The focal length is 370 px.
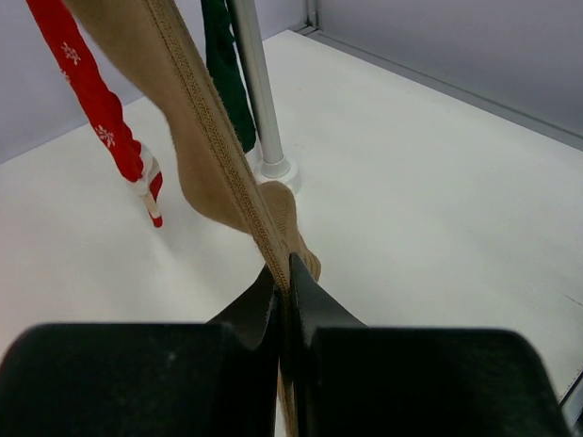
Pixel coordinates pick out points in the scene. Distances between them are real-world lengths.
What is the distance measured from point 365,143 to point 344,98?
0.119 m

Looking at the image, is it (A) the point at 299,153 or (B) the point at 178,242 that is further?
(A) the point at 299,153

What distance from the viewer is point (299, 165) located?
0.490 meters

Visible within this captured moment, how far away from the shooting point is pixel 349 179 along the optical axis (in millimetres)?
463

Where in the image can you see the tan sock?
(213, 153)

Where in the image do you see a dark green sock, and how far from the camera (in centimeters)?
[226, 73], 33.1 centimeters

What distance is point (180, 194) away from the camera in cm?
47.6

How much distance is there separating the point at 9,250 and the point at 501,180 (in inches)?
23.57

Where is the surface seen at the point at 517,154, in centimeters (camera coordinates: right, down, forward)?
(28.6, -8.0, 46.2)

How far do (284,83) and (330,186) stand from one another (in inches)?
10.43

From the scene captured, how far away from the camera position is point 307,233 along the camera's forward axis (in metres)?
0.414

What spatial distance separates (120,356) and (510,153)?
53.3 cm

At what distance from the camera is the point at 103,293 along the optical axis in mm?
390

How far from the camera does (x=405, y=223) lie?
0.409 m

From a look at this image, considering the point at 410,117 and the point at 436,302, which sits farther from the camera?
the point at 410,117

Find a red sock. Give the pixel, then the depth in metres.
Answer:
[91,105], 0.273 metres

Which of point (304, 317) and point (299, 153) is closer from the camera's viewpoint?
point (304, 317)

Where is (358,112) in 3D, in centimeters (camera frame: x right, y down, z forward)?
(10.1, -15.9, 55.6)

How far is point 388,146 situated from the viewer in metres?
0.497

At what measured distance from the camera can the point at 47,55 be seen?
1.823 feet
